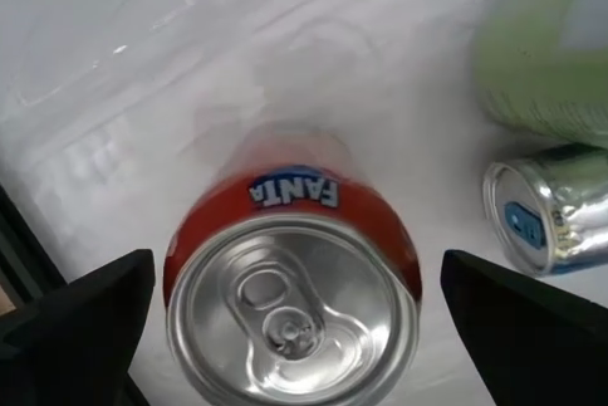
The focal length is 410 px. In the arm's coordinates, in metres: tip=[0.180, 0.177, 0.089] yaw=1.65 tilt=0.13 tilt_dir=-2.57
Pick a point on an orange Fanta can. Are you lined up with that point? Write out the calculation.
Orange Fanta can: at (290, 304)
Where the gripper would land: (295, 266)
Gap right in the picture ~ -0.001 m
Gap up in the picture ~ -0.001 m
Picture right, in the arm's axes = (cos(yaw), sin(yaw)) = (cos(1.65), sin(1.65)) = (-0.079, 0.997)
Picture up, in the arm's axes = (-sin(yaw), cos(yaw)) = (-0.997, -0.079)
Move = gap right * picture right + gap up * picture up = -0.001 * (-0.079, 0.997) + (-0.001) * (-0.997, -0.079) = (0.001, -0.001) m
Target = tip + move = (0.180, 0.177) + (0.001, -0.001) = (0.181, 0.176) m
Distance to move = sqrt(0.001**2 + (-0.001)**2) = 0.001 m
Lined up (within 0.02 m)? 0.001 < 0.02, so yes
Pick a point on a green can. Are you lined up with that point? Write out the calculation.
Green can: at (568, 54)
Where the gripper would land: (295, 266)
Gap right in the picture ~ 0.080 m
Gap up in the picture ~ 0.056 m
Picture right, in the arm's axes = (cos(yaw), sin(yaw)) = (cos(1.65), sin(1.65)) = (-0.079, 0.997)
Picture up, in the arm's axes = (-sin(yaw), cos(yaw)) = (-0.997, -0.079)
Move = gap right * picture right + gap up * picture up = 0.080 * (-0.079, 0.997) + 0.056 * (-0.997, -0.079) = (-0.062, 0.075) m
Target = tip + move = (0.180, 0.177) + (-0.062, 0.075) = (0.118, 0.252) m
Distance to move = sqrt((-0.062)**2 + 0.075**2) = 0.097 m
Lined up (within 0.02 m)? 0.097 >= 0.02, so no
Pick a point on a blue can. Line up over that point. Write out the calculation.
Blue can: at (574, 216)
Where the gripper would land: (295, 266)
Gap right in the picture ~ 0.109 m
Gap up in the picture ~ -0.001 m
Picture right, in the arm's axes = (cos(yaw), sin(yaw)) = (cos(1.65), sin(1.65)) = (-0.079, 0.997)
Picture up, in the arm's axes = (-sin(yaw), cos(yaw)) = (-0.997, -0.079)
Move = gap right * picture right + gap up * picture up = 0.109 * (-0.079, 0.997) + (-0.001) * (-0.997, -0.079) = (-0.008, 0.109) m
Target = tip + move = (0.180, 0.177) + (-0.008, 0.109) = (0.172, 0.286) m
Distance to move = sqrt((-0.008)**2 + 0.109**2) = 0.109 m
Lined up before the move (within 0.02 m)? 0.109 >= 0.02, so no
